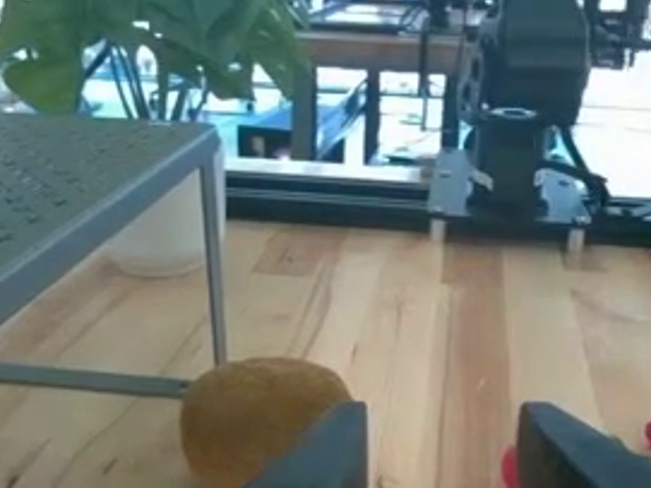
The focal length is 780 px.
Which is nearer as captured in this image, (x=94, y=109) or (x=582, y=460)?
(x=582, y=460)

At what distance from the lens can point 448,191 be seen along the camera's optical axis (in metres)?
0.626

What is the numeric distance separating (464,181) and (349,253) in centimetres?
12.7

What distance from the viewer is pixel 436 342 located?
1.473ft

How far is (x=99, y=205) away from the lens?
0.251 m

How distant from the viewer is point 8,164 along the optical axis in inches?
11.52

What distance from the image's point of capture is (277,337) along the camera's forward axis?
0.454 meters

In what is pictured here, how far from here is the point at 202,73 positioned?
1.436 ft

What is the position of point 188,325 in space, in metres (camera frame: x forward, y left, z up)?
(0.471, 0.081, -0.050)

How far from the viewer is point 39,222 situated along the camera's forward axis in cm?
23.4

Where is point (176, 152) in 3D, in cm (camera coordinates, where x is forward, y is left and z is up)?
(31.2, 5.7, 3.5)

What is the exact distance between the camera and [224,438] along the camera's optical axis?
0.299 meters

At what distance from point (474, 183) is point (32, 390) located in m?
0.361

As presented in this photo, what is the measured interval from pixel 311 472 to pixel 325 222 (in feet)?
1.846

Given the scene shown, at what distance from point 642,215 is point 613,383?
9.39 inches

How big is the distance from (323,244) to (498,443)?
0.274 m

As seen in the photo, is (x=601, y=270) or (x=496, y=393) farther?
(x=601, y=270)

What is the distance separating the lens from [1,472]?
0.337 metres

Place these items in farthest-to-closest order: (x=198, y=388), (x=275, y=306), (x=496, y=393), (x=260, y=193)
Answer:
(x=260, y=193), (x=275, y=306), (x=496, y=393), (x=198, y=388)

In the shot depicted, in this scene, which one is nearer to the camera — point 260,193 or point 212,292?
point 212,292

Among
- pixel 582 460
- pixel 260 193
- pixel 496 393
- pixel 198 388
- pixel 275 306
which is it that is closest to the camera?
pixel 582 460

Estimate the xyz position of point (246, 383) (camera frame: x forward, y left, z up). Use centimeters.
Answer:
(31.5, 3.1, -5.7)

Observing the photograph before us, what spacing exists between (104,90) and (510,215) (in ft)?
1.008
